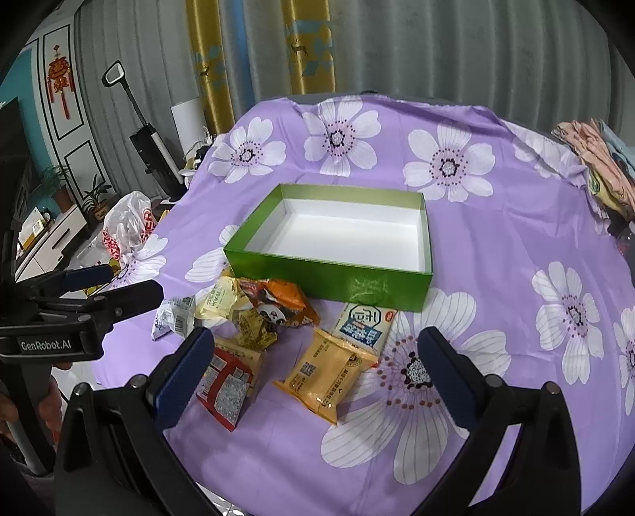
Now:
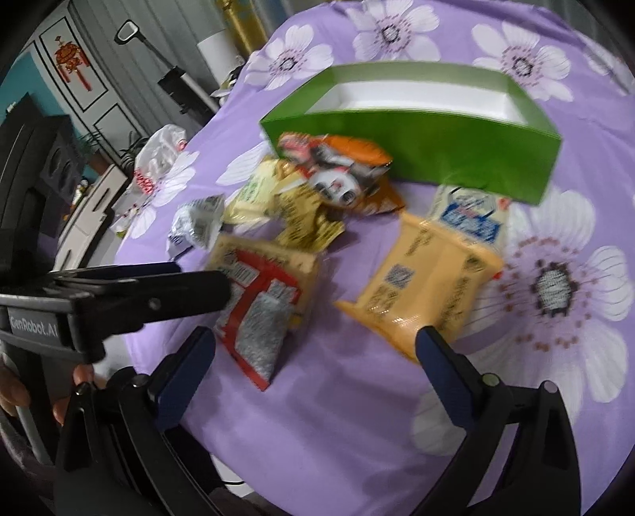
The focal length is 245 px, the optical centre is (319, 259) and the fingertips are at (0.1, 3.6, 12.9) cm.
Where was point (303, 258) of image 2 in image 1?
[253, 353]
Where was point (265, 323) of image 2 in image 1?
[233, 392]
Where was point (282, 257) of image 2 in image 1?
[240, 352]
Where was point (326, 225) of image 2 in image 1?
[266, 334]
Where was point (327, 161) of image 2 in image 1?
[268, 298]
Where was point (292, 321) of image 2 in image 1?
[248, 391]
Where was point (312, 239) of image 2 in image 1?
[258, 342]
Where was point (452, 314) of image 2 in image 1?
[336, 390]
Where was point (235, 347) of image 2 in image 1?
[214, 406]
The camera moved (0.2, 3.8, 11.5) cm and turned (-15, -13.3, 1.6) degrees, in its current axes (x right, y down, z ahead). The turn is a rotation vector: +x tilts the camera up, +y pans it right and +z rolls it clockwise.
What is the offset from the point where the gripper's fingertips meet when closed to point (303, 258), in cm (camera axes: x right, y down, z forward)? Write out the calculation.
In image 1: (253, 353)
Lens distortion: too large to triangulate
Depth by eye ≈ 16.9 cm
Right of the camera = (x - centre x) × depth / focal length = (303 - 319) × 16.9 / 245 = -1.1 cm
Down from the camera = (y - centre y) × depth / focal length = (258 - 259) × 16.9 / 245 = -0.1 cm
Offset = (right, down, depth) - fingertips = (-1.1, -0.1, 16.9) - (0.1, 3.6, 12.9) = (-1.2, -3.7, 4.0) cm
Is that point where the fingertips would close? no
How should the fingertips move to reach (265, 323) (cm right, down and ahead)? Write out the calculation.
In image 1: (233, 392)
Lens distortion: too large to triangulate
Depth by eye ≈ 13.9 cm
Right of the camera ≈ -3.2 cm
Down from the camera ≈ 3.8 cm
Offset = (right, down, depth) - fingertips = (-3.2, 3.8, 13.9) - (0.1, 3.6, 12.9) = (-3.3, 0.2, 1.0) cm
Is that point where the fingertips would close? maybe
